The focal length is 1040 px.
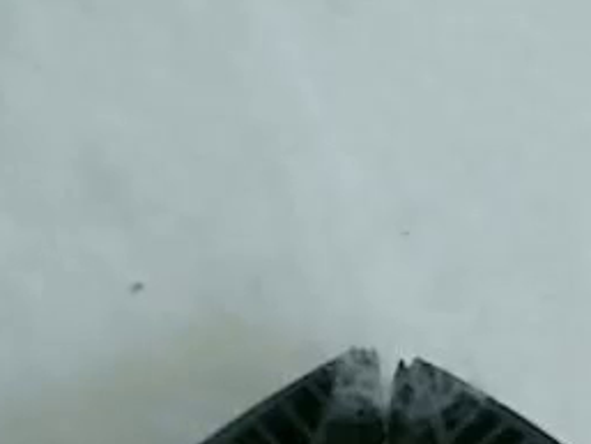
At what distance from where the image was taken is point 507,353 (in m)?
0.161

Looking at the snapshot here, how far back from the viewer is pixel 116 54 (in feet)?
0.540

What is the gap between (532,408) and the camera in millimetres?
160

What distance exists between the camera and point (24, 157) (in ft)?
0.536

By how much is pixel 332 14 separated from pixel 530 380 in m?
0.065

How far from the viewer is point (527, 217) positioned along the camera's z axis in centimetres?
16.2

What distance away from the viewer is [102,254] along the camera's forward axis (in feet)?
0.532

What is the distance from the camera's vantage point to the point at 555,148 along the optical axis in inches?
6.42

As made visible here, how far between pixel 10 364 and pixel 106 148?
0.035 metres

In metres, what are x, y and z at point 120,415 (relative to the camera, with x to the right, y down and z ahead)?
(-0.026, 0.029, 0.160)

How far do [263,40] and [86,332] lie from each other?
52 millimetres

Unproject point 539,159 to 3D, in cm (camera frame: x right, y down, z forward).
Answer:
(3.9, -1.0, 16.3)

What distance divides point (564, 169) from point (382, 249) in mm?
32

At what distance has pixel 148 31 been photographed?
0.165m

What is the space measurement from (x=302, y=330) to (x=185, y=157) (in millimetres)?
32

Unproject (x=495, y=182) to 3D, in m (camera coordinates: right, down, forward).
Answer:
(0.032, -0.006, 0.163)

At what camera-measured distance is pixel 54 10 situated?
0.542ft
